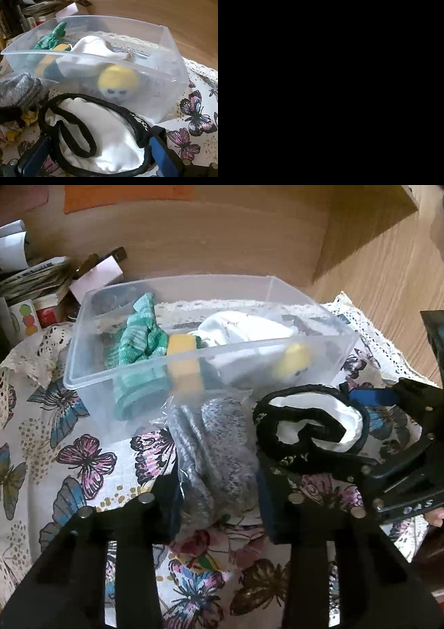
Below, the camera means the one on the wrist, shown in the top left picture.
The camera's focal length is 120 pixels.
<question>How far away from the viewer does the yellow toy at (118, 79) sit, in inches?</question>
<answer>4.4 inches.</answer>
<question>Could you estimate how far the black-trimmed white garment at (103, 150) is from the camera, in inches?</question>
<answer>3.9 inches.</answer>
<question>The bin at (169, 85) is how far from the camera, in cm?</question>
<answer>9.2 centimeters.</answer>
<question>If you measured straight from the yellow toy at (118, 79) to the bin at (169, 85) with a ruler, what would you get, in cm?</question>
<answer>4.8 centimeters.</answer>
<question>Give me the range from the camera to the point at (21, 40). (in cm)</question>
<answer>16.2 centimeters.</answer>
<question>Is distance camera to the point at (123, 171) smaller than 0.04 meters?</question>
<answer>No.</answer>
